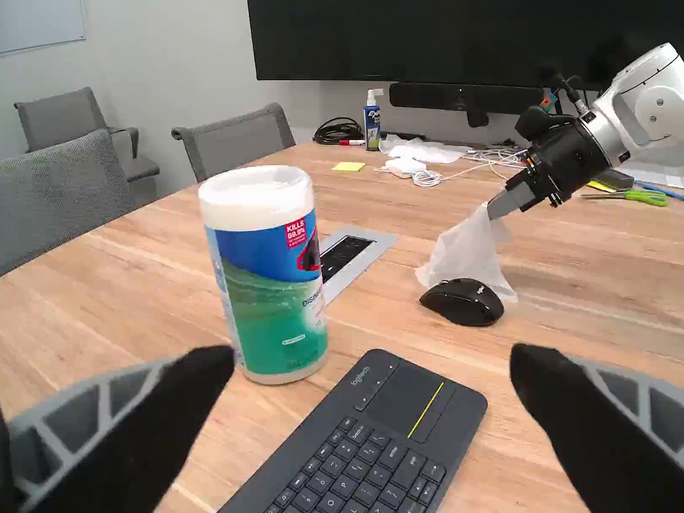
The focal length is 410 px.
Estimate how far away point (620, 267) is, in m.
0.63
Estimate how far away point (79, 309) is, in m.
0.57
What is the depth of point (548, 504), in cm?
30.6
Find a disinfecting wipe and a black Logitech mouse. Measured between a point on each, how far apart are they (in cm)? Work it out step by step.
Disinfecting wipe: pixel (259, 208), depth ≈ 34.6 cm
Black Logitech mouse: pixel (463, 301), depth ≈ 51.2 cm
Difference across the image ≈ 23.2 cm
Depth difference = 51.2 - 34.6 = 16.6 cm
Distance = √(difference across the image² + depth difference²) = √(23.2² + 16.6²) = 28.5 cm
